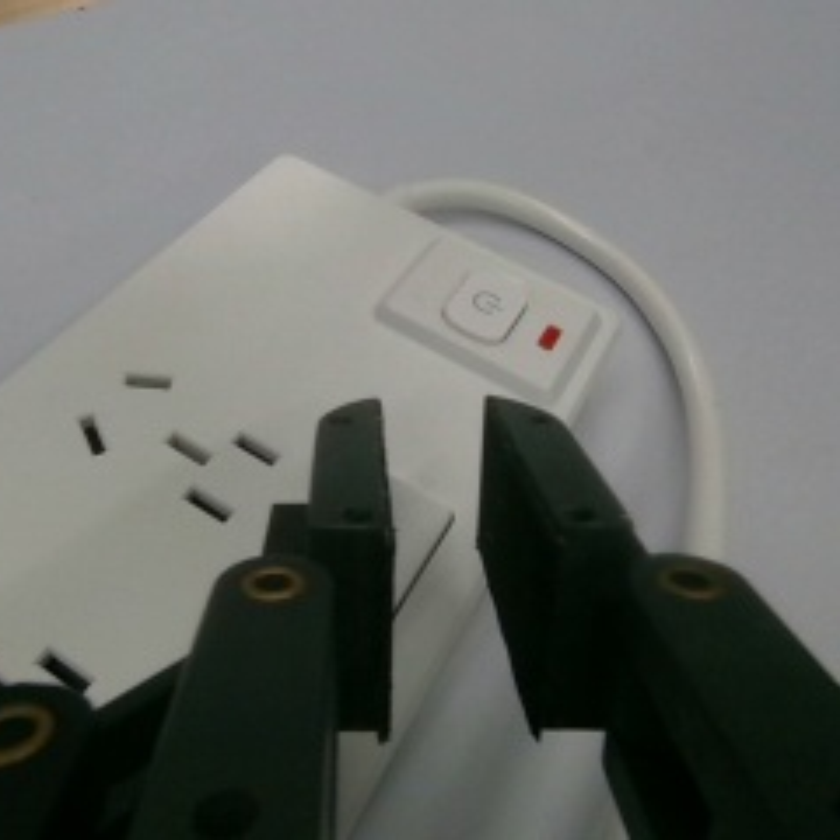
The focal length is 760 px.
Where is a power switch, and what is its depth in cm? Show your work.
Location: (484, 306)
Edges: (461, 287), (514, 320)
Size in the image = √((514 − 461)² + (320 − 287)²) = 62 px
Real size ≈ 1.2 cm
Depth = focal length × real size / size in the image = 760 × 1.2 / 62 = 14.7 cm
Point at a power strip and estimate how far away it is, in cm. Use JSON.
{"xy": [22, 565], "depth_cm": 11.0}
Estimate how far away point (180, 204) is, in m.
0.194
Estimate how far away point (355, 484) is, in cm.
8.3
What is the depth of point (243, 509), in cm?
11.9
